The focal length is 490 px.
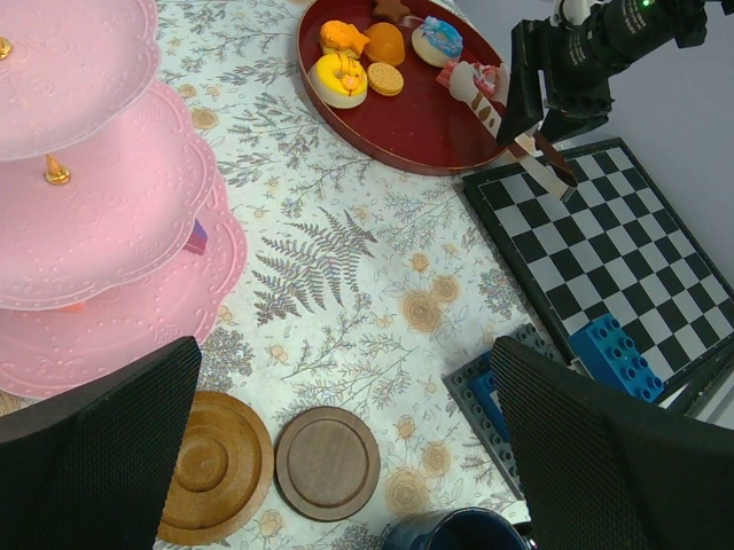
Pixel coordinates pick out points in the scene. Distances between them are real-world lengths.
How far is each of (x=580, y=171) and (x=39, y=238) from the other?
0.61m

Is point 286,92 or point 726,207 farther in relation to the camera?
point 726,207

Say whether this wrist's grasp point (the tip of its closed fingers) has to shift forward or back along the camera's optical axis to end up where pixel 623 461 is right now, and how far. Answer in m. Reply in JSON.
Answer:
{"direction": "back", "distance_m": 0.071}

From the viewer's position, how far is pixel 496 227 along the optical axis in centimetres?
55.7

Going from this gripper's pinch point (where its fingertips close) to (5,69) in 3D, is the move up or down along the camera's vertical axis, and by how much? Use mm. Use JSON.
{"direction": "up", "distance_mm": 117}

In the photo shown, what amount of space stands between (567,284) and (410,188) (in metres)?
0.21

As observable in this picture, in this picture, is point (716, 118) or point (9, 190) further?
point (716, 118)

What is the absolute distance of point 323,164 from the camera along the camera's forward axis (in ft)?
1.76

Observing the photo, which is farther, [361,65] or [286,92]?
[361,65]

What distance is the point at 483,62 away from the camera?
69.7 centimetres

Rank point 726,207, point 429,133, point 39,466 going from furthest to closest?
point 726,207
point 429,133
point 39,466

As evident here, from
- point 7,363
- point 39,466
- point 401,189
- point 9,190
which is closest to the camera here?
point 39,466

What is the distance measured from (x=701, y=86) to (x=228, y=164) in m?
0.59

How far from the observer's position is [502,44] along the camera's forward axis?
2.600 ft

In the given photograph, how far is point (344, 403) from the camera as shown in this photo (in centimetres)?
43.0

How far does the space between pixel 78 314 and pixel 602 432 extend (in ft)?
1.31

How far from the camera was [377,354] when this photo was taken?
1.514 feet

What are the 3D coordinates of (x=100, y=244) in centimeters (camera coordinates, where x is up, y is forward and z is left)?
(1.9, 30.4, 16.8)

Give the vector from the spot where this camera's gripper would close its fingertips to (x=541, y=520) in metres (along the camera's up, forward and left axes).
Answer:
(-0.035, -0.038, -0.045)

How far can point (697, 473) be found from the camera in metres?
0.06

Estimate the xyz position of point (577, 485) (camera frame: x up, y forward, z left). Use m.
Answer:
(-0.040, 0.094, -0.040)

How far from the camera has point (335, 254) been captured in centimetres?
49.2

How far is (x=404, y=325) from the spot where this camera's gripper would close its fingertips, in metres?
0.34

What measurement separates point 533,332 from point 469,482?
174 mm

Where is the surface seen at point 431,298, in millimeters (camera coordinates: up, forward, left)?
(-24, 509, -66)

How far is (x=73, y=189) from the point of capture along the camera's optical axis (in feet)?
1.04

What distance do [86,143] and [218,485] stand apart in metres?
0.26
